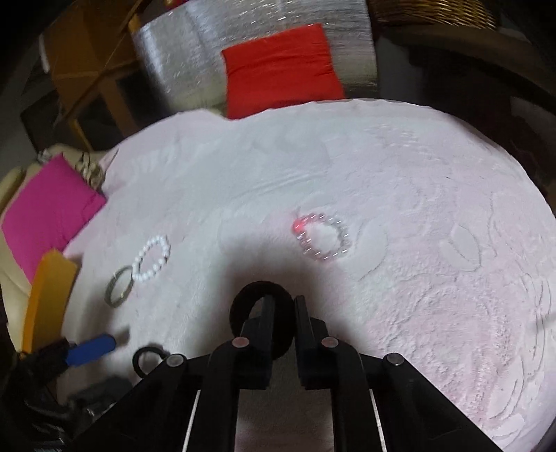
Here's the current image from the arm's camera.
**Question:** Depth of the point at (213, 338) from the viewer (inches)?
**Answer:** 5.8

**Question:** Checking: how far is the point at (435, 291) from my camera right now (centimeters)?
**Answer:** 12.8

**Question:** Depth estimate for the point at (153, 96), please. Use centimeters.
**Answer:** 72.4

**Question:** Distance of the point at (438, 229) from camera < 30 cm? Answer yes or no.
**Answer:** Yes

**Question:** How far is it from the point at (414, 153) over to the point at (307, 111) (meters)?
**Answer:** 0.273

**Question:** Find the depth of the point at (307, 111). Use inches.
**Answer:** 16.0

